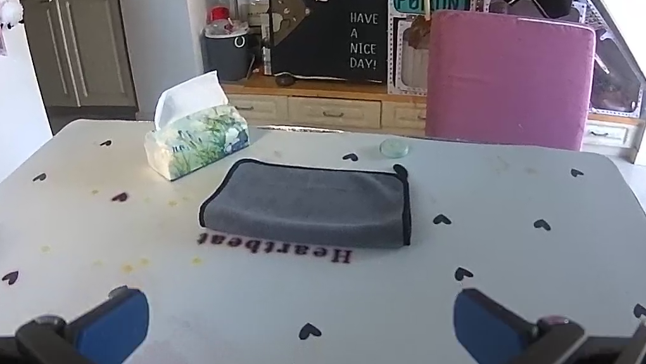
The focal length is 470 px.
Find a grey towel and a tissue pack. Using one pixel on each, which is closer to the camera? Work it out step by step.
Grey towel: at (289, 204), depth ≈ 72.0 cm
Tissue pack: at (191, 135), depth ≈ 80.7 cm
Depths: 72.0 < 80.7
Answer: grey towel
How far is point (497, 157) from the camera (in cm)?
83.1
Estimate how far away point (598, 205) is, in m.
0.69
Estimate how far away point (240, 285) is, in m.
0.59
